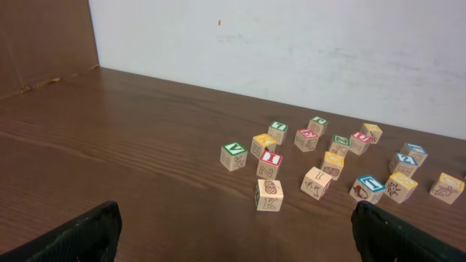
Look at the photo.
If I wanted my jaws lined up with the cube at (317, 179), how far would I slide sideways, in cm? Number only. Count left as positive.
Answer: -11.6
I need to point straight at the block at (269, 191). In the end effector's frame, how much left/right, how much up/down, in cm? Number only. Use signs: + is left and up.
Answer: -4.5, -12.7
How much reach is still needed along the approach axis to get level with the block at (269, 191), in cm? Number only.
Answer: 16.3
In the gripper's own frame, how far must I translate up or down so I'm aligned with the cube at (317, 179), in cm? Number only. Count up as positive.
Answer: -13.3
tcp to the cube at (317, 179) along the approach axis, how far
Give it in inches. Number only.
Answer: 7.7
